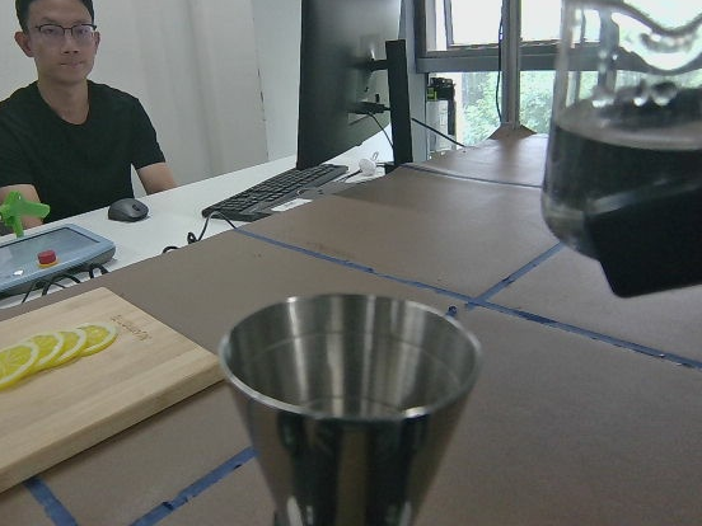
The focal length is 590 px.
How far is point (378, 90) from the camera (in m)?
1.260
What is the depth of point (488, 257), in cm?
67.8
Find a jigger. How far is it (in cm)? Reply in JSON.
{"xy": [350, 385], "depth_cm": 14.1}
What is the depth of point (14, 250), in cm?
109.1
